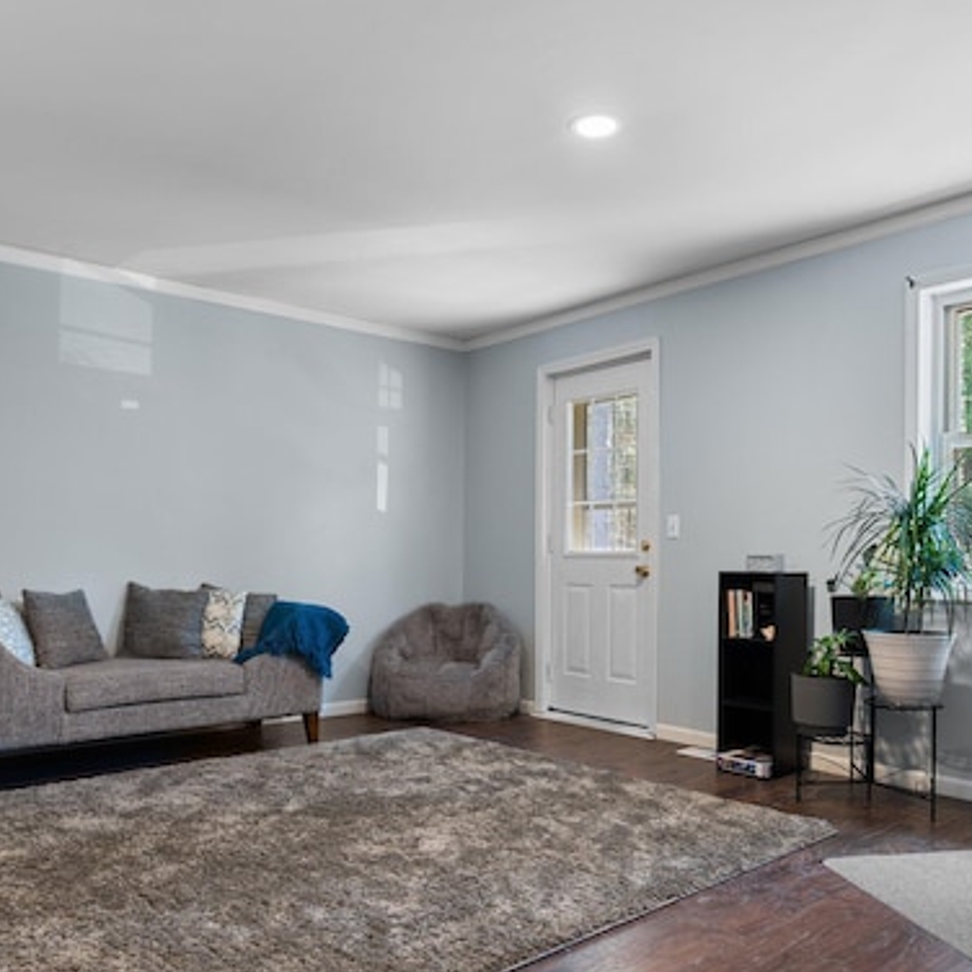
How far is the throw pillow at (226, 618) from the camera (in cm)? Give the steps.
Endpoints: (225, 588), (219, 659)
Real size ≈ 36.9 cm
Size in the image = √((225 - 219)² + (659 - 588)²) = 71 px
Focal length ≈ 930 px
Depth = focal length · real size / size in the image = 930 · 36.9 / 71 = 483.3 cm
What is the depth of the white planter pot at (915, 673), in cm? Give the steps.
Endpoints: (864, 637), (954, 637)
Real size ≈ 35.0 cm
Size in the image = 954 - 864 = 90 px
Depth = focal length · real size / size in the image = 930 · 35.0 / 90 = 361.7 cm
